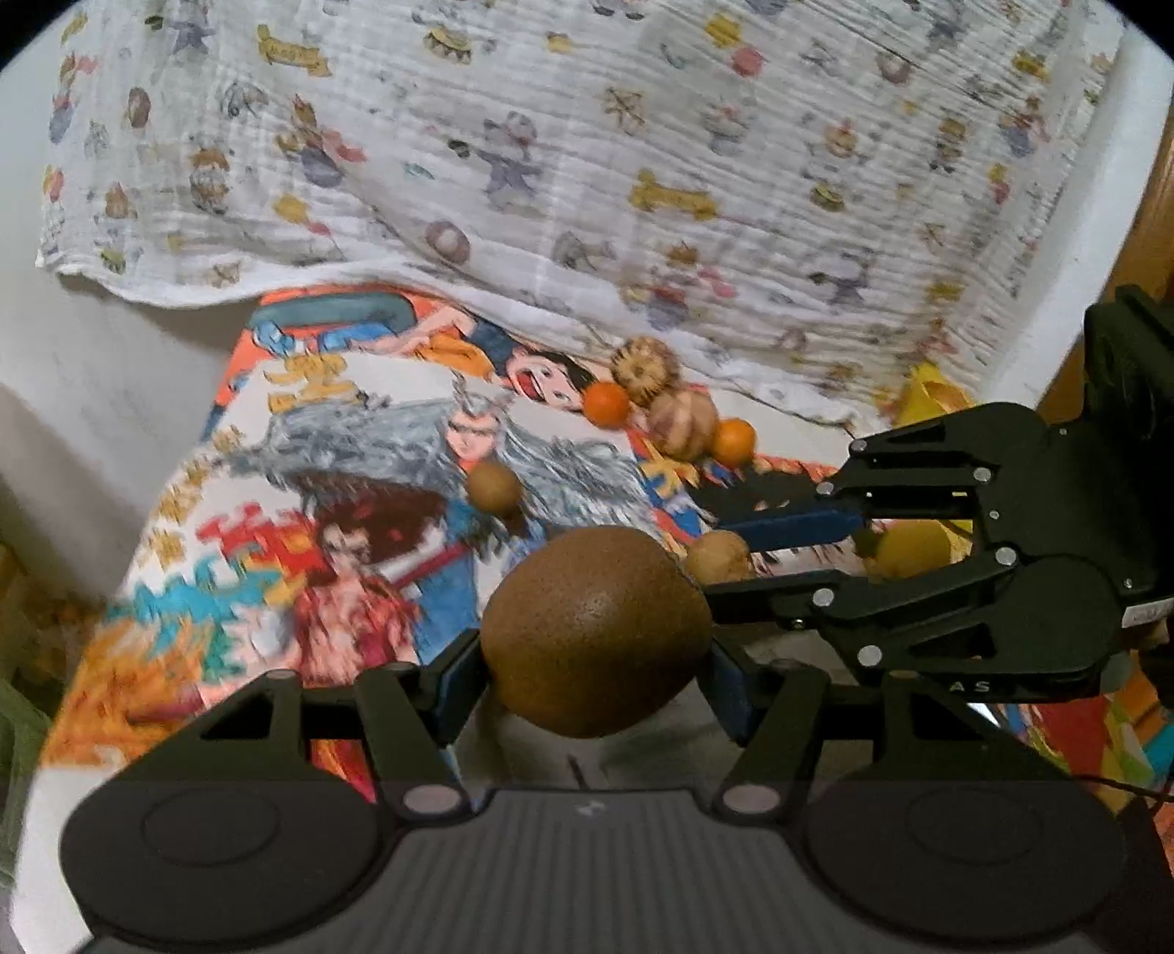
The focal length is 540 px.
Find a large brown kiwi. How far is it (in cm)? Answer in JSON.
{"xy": [595, 624], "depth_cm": 12.7}
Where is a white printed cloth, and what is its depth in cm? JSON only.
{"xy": [588, 147], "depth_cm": 32.3}
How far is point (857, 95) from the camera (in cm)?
30.4
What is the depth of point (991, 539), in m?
0.141
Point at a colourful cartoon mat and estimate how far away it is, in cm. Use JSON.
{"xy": [309, 470], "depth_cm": 23.9}
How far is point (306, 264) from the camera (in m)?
0.350
